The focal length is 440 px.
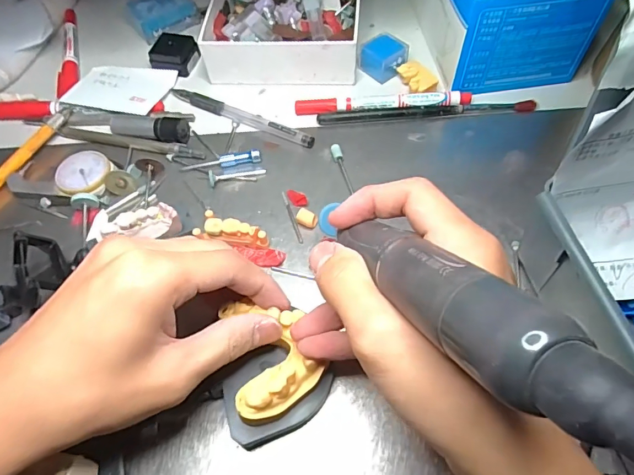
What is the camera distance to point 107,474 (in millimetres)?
204

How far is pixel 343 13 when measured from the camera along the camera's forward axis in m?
0.38

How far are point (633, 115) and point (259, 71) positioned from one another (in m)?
0.26

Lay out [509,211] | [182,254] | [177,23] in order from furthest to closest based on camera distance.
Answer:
[177,23]
[509,211]
[182,254]

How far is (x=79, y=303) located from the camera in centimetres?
16.6

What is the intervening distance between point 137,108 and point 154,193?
0.09 metres

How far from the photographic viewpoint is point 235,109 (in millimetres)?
351

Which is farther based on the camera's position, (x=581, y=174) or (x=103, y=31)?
(x=103, y=31)

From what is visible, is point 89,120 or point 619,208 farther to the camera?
point 89,120

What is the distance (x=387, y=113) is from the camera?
34.0 cm

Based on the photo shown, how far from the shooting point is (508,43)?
1.032 feet

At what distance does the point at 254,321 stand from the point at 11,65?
0.35 meters

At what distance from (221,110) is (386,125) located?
13.2cm

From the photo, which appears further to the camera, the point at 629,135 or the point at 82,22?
the point at 82,22

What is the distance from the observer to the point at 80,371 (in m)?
0.16

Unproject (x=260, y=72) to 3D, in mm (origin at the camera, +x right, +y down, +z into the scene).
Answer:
(-46, -136, 360)

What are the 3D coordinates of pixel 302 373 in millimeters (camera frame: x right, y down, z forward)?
(-7, 66, 214)

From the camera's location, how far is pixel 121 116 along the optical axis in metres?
0.34

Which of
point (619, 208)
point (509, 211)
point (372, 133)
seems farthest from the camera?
point (372, 133)

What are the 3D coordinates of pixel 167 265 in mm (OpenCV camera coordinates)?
(-59, 11, 174)

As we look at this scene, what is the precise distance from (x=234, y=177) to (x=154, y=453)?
0.595 ft

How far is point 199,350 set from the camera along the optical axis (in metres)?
0.19

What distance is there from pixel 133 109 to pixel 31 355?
245 millimetres
